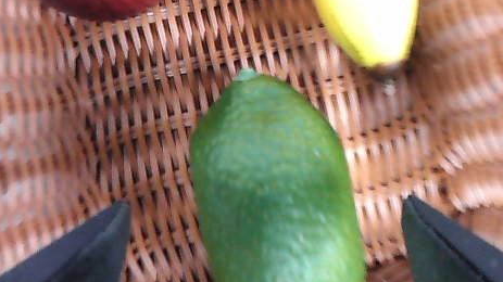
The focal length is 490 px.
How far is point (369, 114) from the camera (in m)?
0.196
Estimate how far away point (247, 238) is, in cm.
14.0
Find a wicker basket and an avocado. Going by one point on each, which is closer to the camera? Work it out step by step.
Wicker basket: pixel (476, 104), depth ≈ 17.2 cm
Avocado: pixel (276, 206), depth ≈ 13.9 cm
Comparison: 13.9 < 17.2
Answer: avocado
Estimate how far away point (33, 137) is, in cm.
17.0
